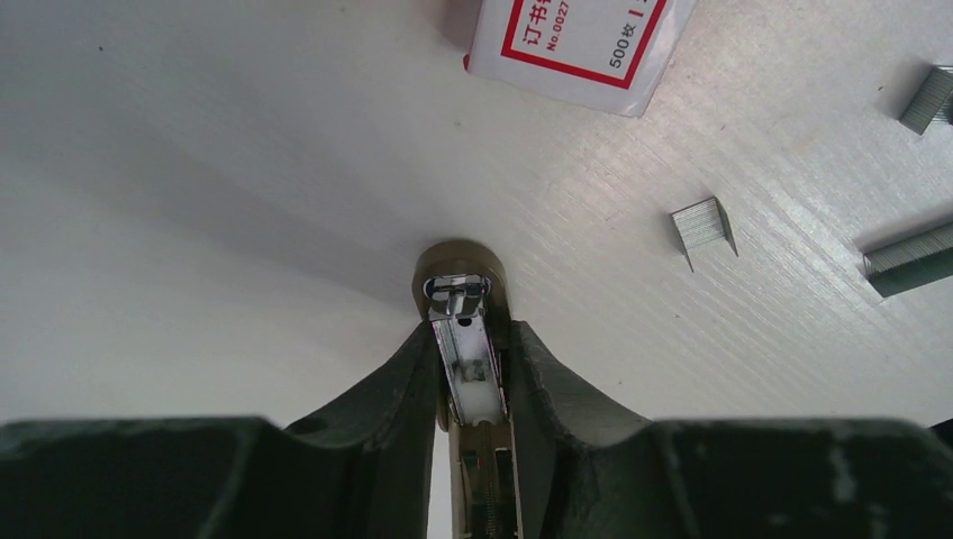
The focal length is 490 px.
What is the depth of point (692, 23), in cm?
10.1
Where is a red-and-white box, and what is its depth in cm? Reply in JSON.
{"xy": [580, 51], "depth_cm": 9.3}
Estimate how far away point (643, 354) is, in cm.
17.0
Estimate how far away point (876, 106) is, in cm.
11.2
